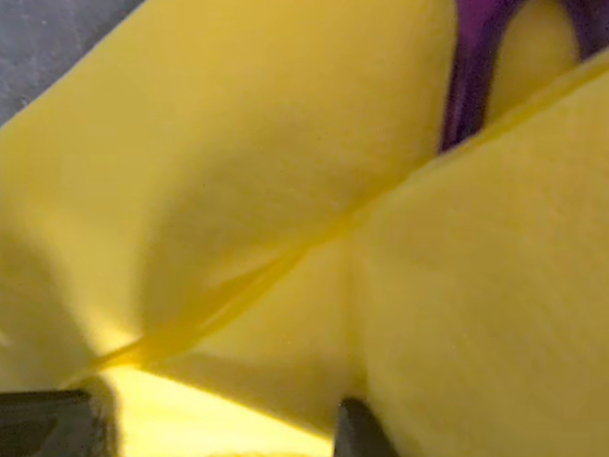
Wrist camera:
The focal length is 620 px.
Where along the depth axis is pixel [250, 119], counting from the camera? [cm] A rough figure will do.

By my estimate, pixel [250, 119] is 9 centimetres from the camera.

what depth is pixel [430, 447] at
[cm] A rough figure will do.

The estimated depth of pixel [430, 447] from the camera is 9 centimetres.

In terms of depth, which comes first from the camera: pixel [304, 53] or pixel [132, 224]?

Of the two, pixel [304, 53] and pixel [132, 224], the one nearest the camera is pixel [304, 53].

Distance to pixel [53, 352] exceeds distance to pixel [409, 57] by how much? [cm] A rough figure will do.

The distance from the camera to pixel [53, 352] exceeds that to pixel [409, 57] by 4 centimetres.

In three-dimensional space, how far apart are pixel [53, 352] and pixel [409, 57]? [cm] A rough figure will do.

Measured point to point, pixel [53, 352] and pixel [409, 57] are 9 centimetres apart.

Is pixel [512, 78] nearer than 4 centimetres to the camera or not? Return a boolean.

False

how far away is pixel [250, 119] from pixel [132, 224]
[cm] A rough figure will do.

The actual distance between pixel [132, 224] and pixel [250, 119] is close to 3 centimetres.

